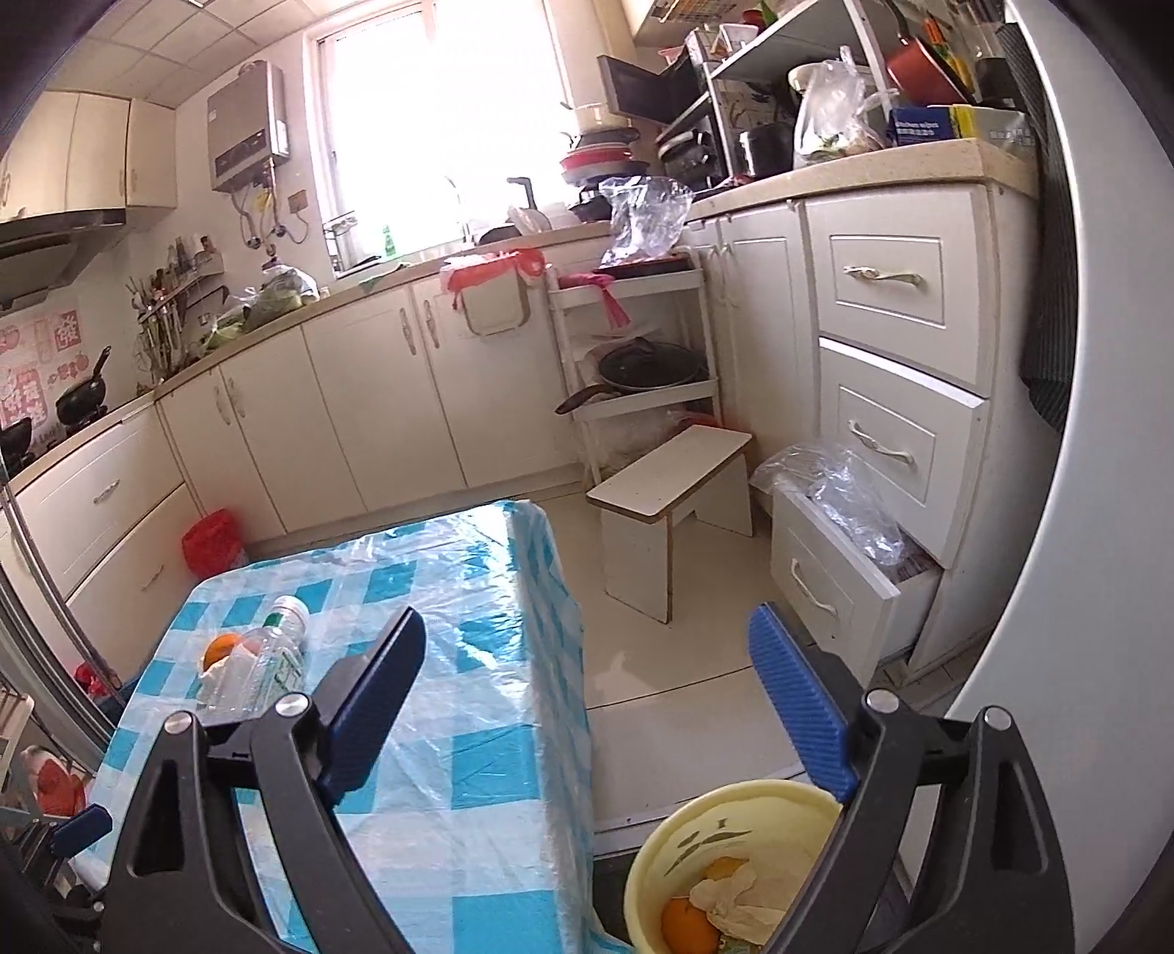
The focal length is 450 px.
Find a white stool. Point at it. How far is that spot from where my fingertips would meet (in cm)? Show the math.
Where the fingertips would meet: pixel (590, 616), depth ≈ 12.9 cm
White stool: pixel (672, 507), depth ≈ 78.5 cm
Forward = object depth - fingertip depth = 78.5 - 12.9 = 65.6 cm
Right of the fingertips ≈ 15.0 cm
Down from the fingertips ≈ -1.0 cm
Straight-line distance = √(forward² + right² + down²) = √(65.6² + 15.0² + (-1.0)²) = 67.3 cm
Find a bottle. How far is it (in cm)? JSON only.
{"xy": [268, 661], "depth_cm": 27.1}
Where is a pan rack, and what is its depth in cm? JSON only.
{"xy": [667, 398], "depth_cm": 108.5}
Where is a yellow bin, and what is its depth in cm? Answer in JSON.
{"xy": [661, 845], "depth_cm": 31.0}
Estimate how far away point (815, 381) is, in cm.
65.8
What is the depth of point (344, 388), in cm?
120.5
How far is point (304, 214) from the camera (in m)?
1.330
